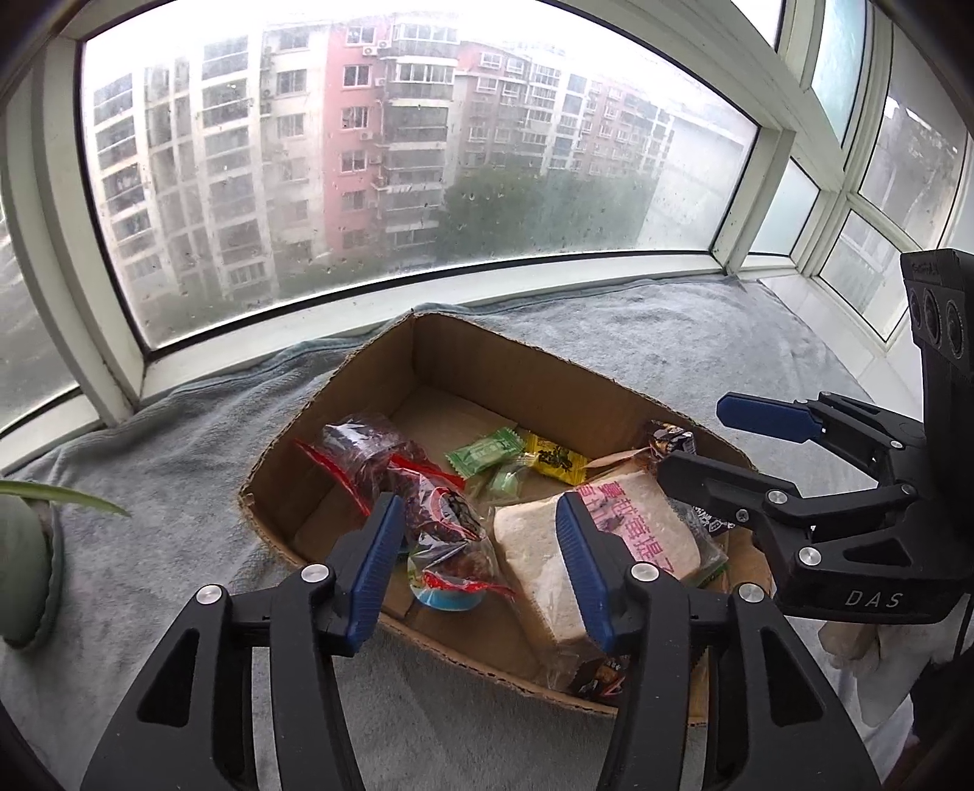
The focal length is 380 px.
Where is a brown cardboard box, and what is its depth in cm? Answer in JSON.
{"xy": [448, 380], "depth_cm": 26.2}
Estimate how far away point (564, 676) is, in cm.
13.6
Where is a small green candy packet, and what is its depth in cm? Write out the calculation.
Pixel: (498, 446)
Endpoints: (453, 467), (519, 437)
Apparent size = √((519 − 453)² + (467 − 437)²) = 72 px
Physical size ≈ 4.7 cm
Depth = focal length × physical size / apparent size = 380 × 4.7 / 72 = 24.8 cm
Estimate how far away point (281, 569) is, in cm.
17.4
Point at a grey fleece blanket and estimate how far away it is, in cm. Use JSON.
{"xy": [427, 723], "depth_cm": 13.2}
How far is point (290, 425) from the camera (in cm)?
16.3
